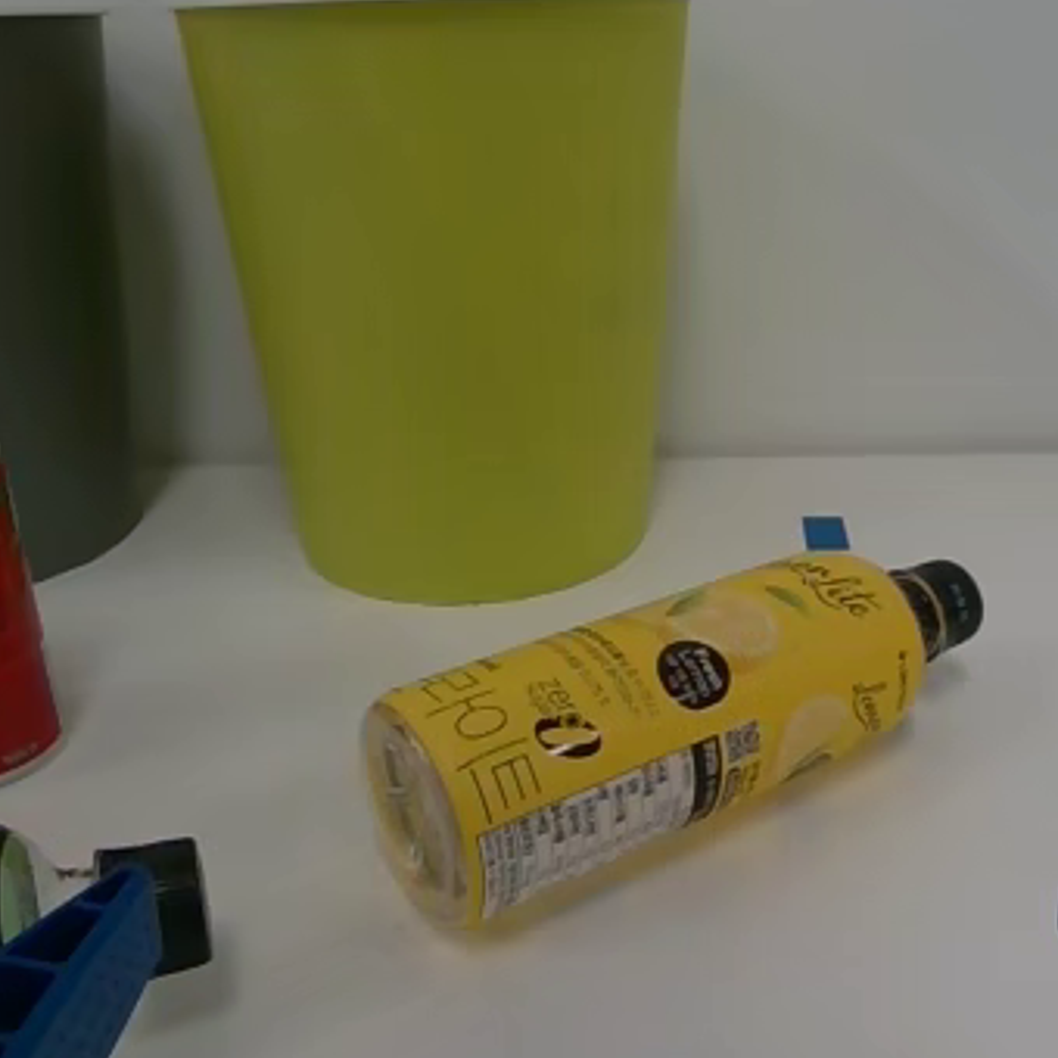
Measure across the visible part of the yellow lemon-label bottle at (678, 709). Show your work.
Actual size ≈ 6.5 cm
Opposite edges: (641, 609), (720, 822)
Apparent size = √((720 - 641)² + (822 - 609)²) = 227 px
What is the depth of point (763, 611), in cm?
35.1
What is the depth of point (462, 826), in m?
0.29
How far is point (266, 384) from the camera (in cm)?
49.9
